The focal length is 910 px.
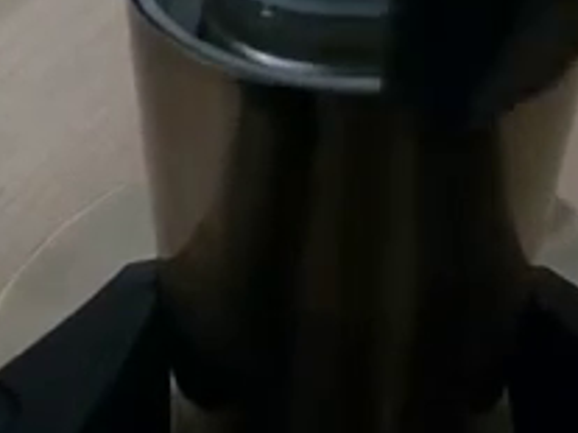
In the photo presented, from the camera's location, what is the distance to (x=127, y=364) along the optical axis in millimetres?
79

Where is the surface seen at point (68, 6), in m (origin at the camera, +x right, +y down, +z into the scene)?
(-0.056, -0.053, 0.224)

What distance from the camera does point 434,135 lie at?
0.07 meters

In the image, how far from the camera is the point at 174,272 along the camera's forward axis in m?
0.09

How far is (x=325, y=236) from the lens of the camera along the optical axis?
0.07 meters

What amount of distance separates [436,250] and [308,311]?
1.3cm

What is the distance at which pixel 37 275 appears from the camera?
15.1cm

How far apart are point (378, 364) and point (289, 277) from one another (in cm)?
1.3

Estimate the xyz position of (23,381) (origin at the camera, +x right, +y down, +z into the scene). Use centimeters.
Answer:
(-2.2, 1.3, 7.4)

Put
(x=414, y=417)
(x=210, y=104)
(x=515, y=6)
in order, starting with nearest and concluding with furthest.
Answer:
1. (x=515, y=6)
2. (x=210, y=104)
3. (x=414, y=417)

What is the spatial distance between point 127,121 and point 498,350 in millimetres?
114

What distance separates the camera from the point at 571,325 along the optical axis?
0.09 meters

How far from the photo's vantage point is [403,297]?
7.9 centimetres

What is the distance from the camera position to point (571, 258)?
0.15 metres

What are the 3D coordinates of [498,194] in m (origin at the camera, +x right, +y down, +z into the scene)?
(0.017, -0.002, 0.074)

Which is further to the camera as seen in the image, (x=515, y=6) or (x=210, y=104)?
(x=210, y=104)

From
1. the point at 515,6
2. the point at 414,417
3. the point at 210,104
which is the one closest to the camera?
the point at 515,6

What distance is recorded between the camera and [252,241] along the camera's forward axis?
0.08 metres

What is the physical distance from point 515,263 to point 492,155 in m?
0.02

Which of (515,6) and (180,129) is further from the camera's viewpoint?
(180,129)

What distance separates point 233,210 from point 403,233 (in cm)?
1.4

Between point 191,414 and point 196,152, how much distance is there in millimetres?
40
